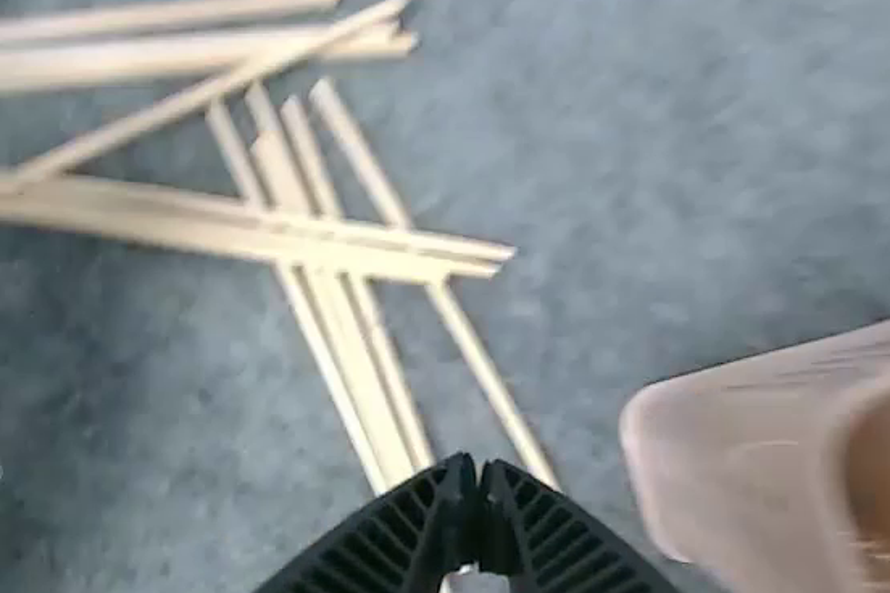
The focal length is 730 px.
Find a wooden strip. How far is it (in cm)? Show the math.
Position in the image: (118, 132)
Edges: (19, 177), (405, 5)
Span in pixels = √((405 − 19)² + (177 − 5)²) = 423 px
Physical span ≈ 16.1 cm
Distance from the camera = focal length × physical span ÷ span in pixels = 730 × 16.1 ÷ 423 = 27.8 cm
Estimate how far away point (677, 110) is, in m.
0.304
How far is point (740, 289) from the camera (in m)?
0.300
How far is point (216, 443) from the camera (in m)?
0.275
